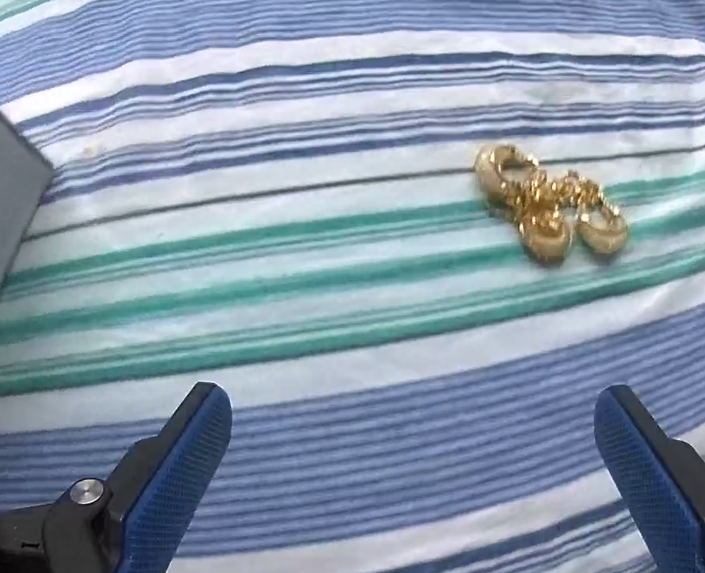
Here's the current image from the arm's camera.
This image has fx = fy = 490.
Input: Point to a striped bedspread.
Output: column 335, row 48
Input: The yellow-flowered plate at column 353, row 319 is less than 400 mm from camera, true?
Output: yellow-flowered plate not visible
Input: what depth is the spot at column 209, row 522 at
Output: 157 mm
